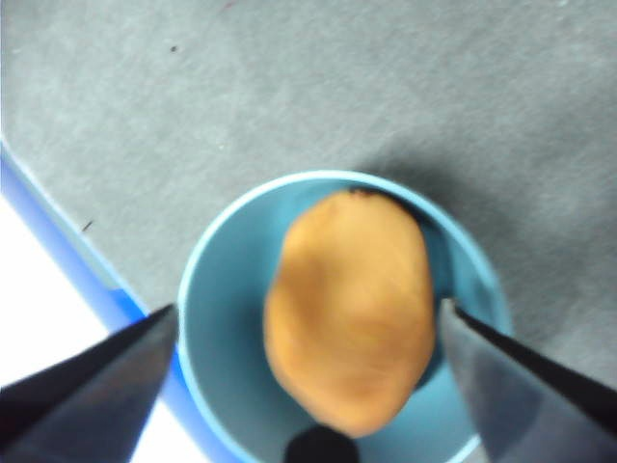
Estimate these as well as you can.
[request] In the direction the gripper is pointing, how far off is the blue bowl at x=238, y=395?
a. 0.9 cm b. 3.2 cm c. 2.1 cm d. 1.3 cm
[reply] b
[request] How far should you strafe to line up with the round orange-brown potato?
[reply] 1.2 cm to the right
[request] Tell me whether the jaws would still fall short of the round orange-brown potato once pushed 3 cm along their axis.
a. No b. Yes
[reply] a
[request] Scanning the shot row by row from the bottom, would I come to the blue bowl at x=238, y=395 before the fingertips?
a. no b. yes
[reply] b
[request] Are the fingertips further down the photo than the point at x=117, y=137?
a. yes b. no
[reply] a
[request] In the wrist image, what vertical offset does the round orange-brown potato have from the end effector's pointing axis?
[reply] 1.6 cm down
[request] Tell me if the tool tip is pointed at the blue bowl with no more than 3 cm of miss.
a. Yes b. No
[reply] b
